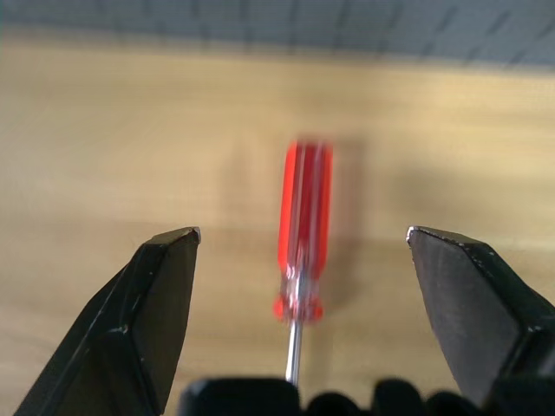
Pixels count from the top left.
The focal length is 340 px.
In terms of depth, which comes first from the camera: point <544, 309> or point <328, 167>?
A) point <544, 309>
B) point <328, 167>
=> A)
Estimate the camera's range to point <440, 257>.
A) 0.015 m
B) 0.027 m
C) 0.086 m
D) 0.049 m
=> C)
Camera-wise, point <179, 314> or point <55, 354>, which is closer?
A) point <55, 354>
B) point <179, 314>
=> A)
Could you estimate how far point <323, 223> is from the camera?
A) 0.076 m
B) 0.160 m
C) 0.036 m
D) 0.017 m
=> B)
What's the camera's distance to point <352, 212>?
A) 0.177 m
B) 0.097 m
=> A)
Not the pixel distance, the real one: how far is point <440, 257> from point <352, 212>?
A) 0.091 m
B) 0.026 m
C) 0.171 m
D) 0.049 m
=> A)
